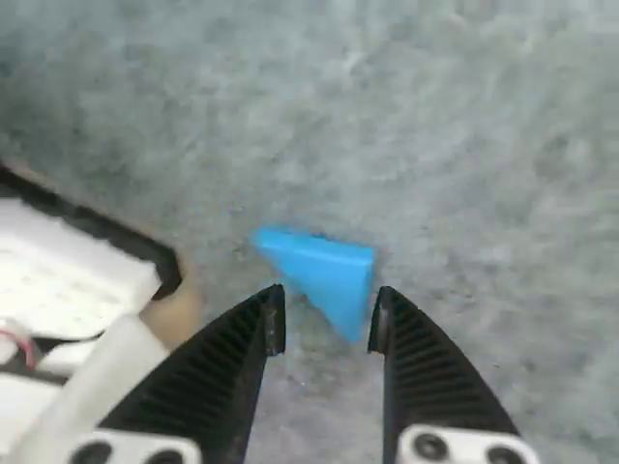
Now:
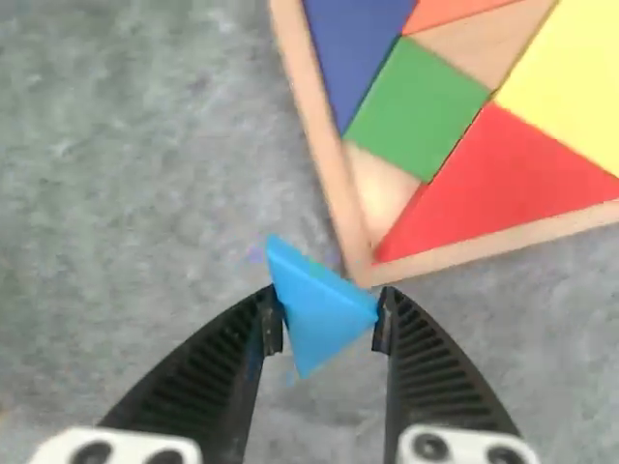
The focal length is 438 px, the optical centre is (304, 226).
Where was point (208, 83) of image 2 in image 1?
out of view
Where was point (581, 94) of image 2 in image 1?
out of view
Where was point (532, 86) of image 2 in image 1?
out of view
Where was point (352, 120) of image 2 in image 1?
out of view
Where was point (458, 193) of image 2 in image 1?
out of view
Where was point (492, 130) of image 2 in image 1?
out of view
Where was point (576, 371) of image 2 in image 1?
out of view
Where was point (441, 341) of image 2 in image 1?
on the gripper
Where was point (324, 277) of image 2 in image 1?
moved
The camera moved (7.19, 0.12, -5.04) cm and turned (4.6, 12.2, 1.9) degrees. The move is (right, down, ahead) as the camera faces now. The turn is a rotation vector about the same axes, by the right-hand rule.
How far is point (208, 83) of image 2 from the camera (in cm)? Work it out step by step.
Same point in image 1: out of view, so can't triangulate
Depth ≈ 14.8 cm
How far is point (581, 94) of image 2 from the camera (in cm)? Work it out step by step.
Same point in image 1: out of view, so can't triangulate
Depth ≈ 15.0 cm
